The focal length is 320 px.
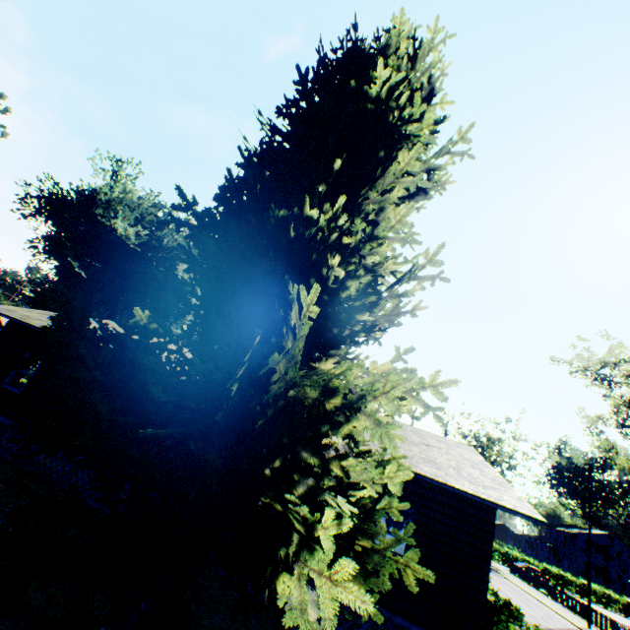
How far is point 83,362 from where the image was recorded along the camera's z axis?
4.83m

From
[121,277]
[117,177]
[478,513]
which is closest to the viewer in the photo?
[478,513]

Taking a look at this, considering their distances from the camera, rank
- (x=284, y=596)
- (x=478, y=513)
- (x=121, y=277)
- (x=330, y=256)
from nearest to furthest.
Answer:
(x=284, y=596) < (x=330, y=256) < (x=478, y=513) < (x=121, y=277)

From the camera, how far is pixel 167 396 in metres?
5.06

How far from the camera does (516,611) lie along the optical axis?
920 centimetres

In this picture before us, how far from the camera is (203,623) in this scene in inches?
267

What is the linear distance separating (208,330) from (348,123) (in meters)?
7.03

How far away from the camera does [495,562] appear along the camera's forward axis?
46.8 meters

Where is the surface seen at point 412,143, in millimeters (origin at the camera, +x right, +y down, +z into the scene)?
(2954, -5180, 9500)

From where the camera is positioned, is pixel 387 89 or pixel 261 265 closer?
pixel 261 265

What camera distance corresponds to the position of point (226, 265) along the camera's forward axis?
7.26m

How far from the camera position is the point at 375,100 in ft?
27.7

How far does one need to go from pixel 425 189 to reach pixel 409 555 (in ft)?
33.8

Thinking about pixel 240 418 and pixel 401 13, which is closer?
pixel 240 418

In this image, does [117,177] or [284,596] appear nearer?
[284,596]

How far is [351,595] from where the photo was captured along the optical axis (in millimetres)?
3730

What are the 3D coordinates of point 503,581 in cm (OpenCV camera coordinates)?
(1856, 2622, 3102)

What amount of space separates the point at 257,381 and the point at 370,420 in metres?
2.15

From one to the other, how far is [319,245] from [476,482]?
27.1ft

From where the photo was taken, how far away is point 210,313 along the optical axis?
7.46m

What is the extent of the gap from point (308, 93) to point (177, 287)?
6334 mm

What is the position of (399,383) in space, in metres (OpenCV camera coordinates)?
(1.27, 1.03, 4.75)

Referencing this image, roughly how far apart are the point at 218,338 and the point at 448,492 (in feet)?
27.7
